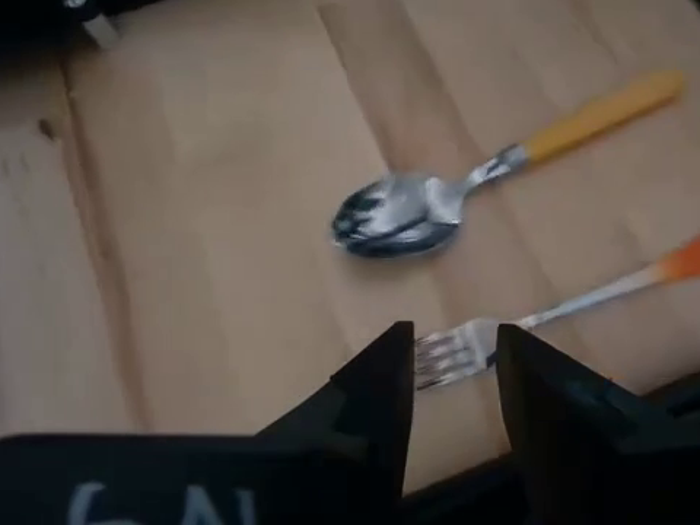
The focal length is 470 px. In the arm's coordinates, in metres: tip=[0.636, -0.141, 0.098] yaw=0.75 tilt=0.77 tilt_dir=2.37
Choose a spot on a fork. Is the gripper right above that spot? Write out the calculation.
Fork: pixel (454, 355)
Spot straight below the gripper: (457, 405)
Offset right in the picture ≈ -0.001 m
Offset up in the picture ≈ 0.020 m
Picture right, in the arm's axes = (cos(yaw), sin(yaw)) = (cos(0.75), sin(0.75)) = (0.732, 0.682)
Picture up, in the arm's axes = (-sin(yaw), cos(yaw)) = (-0.682, 0.732)
Move = offset right · picture right + offset up · picture up = -0.001 · (0.732, 0.682) + 0.020 · (-0.682, 0.732) = (-0.014, 0.014) m
Goal = tip + move = (0.636, -0.141) + (-0.014, 0.014) = (0.622, -0.127) m
Length of the move = √((-0.014)² + 0.014²) = 0.01980 m
Lined up (within 0.02 m)? 0.01980 < 0.02, so yes
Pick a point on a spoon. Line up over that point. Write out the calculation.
Spoon: pixel (398, 218)
Spot straight below the gripper: (457, 405)
Offset right in the picture ≈ -0.023 m
Offset up in the picture ≈ 0.072 m
Picture right, in the arm's axes = (cos(yaw), sin(yaw)) = (cos(0.75), sin(0.75)) = (0.732, 0.682)
Picture up, in the arm's axes = (-sin(yaw), cos(yaw)) = (-0.682, 0.732)
Move = offset right · picture right + offset up · picture up = -0.023 · (0.732, 0.682) + 0.072 · (-0.682, 0.732) = (-0.066, 0.037) m
Goal = tip + move = (0.636, -0.141) + (-0.066, 0.037) = (0.570, -0.104) m
Length of the move = √((-0.066)² + 0.037²) = 0.076 m
Lined up before moving (within 0.02 m)? 0.076 ≥ 0.02, so no
